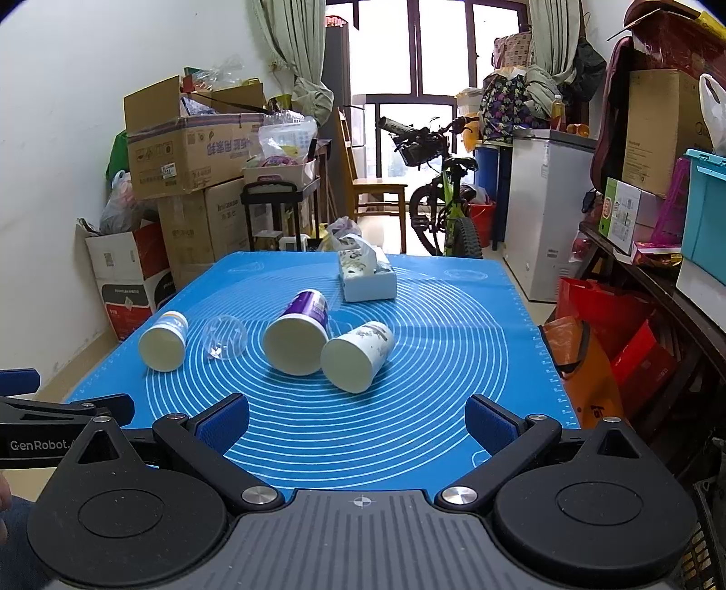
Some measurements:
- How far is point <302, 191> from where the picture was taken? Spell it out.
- nine hundred seventy millimetres
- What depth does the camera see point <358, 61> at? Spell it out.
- two thousand one hundred forty-two millimetres
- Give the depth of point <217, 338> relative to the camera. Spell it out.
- four hundred ninety-two millimetres
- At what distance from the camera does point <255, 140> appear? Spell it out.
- nine hundred sixty-nine millimetres
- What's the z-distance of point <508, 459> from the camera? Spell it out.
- sixty-nine millimetres
